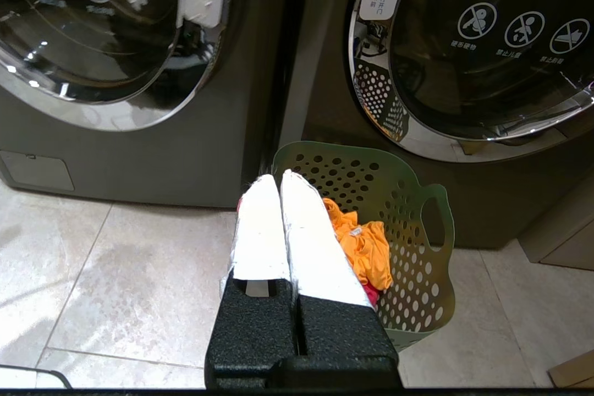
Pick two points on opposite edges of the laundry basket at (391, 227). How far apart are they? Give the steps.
Physical size ≈ 37.1 cm
Opposite edges: (334, 144), (452, 314)
Apparent size = sqrt((452 - 334)^2 + (314 - 144)^2) = 207 px
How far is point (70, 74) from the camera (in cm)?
68.0
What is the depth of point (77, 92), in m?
0.70
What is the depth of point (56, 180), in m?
0.90
